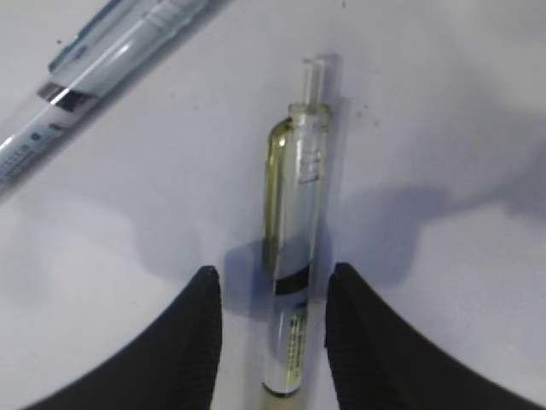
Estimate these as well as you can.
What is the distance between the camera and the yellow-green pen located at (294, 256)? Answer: Maybe 11.3 cm.
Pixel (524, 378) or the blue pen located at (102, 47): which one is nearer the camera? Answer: Closer: the blue pen located at (102, 47)
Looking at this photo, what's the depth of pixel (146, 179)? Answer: I'd say 11.9 cm.
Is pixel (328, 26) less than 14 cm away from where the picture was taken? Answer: yes
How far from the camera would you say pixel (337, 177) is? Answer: Estimated at 11.7 cm.
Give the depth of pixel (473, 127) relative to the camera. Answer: Maybe 11.1 cm.
